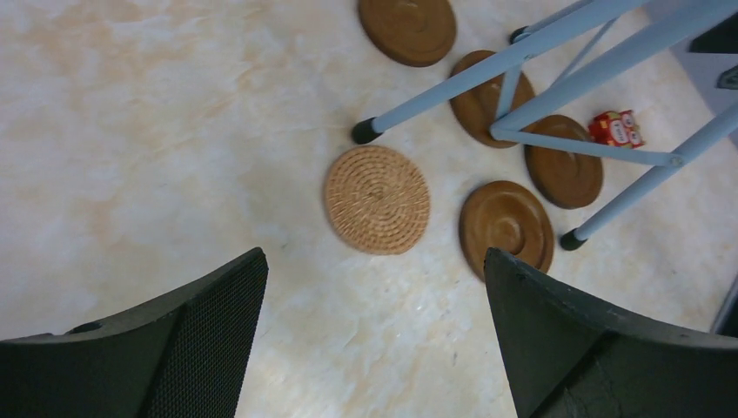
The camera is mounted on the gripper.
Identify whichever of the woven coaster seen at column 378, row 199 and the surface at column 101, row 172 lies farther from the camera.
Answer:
woven coaster seen at column 378, row 199
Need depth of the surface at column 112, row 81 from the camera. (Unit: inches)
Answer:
10.8
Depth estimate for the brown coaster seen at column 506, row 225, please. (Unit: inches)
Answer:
14.6
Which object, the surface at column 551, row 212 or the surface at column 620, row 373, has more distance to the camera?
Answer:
surface at column 551, row 212
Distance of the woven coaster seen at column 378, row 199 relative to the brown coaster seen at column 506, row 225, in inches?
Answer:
5.4
